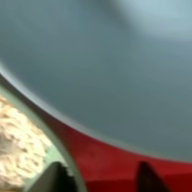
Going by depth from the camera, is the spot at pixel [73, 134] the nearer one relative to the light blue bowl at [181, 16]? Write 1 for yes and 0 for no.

0

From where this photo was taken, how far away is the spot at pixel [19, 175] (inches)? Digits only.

5.2

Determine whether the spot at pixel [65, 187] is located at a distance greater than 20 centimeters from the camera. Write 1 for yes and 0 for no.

0

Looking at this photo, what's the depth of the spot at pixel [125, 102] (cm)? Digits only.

7.9

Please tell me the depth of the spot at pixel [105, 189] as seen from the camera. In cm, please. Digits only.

14.7

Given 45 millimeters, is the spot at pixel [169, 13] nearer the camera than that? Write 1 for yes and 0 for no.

0

